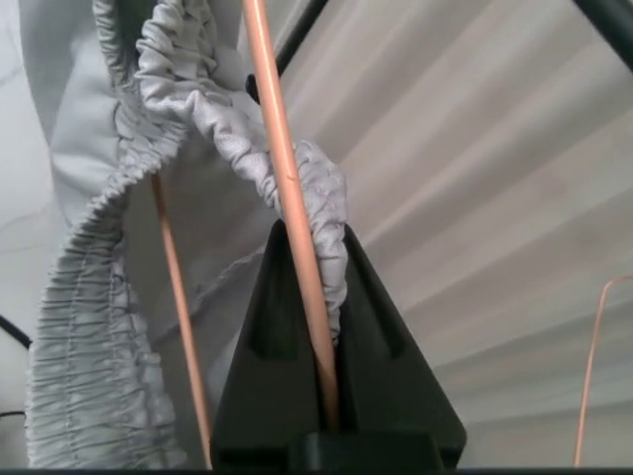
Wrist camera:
What's the as-the-crow-flies distance from point column 625, row 384 to point column 550, row 372? Report lengths in mm. Number only.
=> 145
Point column 459, row 333 is how far from the camera? Report lengths in mm. Number only.
=> 1264
depth of point column 384, row 224
Report lengths in mm. Number only.
=> 1413
Estimate the real-world distance between point column 384, row 224 and point column 459, row 333. Report lengths in mm. Number only.
=> 397
Is point column 625, row 384 nearer to the camera than point column 500, row 337, or the other way round?
=> point column 625, row 384
How far from the camera would you say point column 496, row 221 is? Report lengths in mm. Number only.
=> 1138
What's the camera's distance to point column 430, row 115? Report lengths in mm. Number only.
=> 1229
